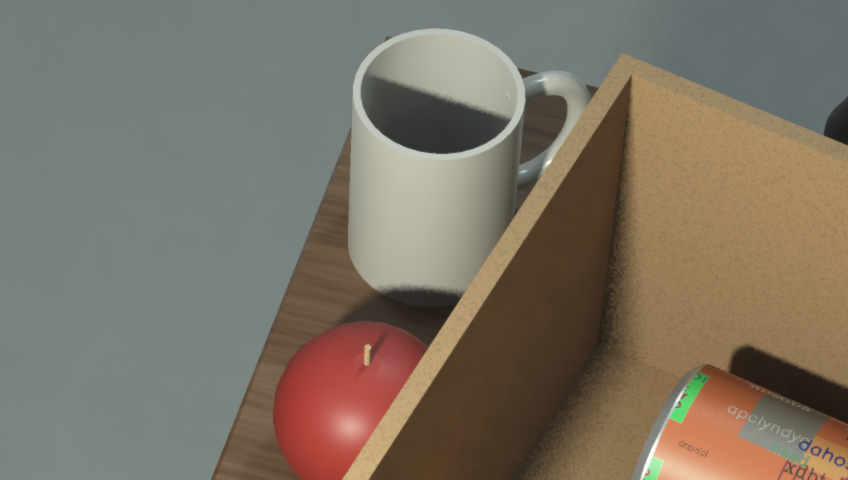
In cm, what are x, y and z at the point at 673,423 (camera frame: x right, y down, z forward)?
(9.4, 6.9, 134.4)

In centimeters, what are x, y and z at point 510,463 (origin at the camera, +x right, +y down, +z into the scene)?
(3.4, 8.8, 139.8)

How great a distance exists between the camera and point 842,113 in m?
1.422

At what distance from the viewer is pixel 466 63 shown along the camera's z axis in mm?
1444

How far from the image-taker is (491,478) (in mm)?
1378

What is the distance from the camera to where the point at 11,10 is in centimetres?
269.4

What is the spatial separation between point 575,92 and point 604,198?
93 mm

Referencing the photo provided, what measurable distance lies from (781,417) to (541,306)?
10.0 centimetres

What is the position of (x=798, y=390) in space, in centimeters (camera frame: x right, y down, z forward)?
(14.9, 6.0, 141.5)

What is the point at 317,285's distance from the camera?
1.473 meters

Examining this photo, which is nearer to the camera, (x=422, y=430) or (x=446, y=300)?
(x=422, y=430)

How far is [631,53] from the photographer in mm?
2691

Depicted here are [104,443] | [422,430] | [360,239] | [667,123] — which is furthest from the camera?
[104,443]

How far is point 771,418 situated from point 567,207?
0.116m

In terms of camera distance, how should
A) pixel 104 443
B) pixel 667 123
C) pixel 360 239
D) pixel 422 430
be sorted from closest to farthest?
pixel 422 430, pixel 667 123, pixel 360 239, pixel 104 443

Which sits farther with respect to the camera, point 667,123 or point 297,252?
point 297,252

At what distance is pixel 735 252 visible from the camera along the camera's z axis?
137.1 cm

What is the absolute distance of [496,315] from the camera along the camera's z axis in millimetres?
1282

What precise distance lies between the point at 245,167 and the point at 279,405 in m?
1.236

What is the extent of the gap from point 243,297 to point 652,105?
4.015 ft

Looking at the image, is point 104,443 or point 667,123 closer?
point 667,123

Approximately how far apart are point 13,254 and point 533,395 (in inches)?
47.66

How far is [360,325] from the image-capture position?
1385 millimetres
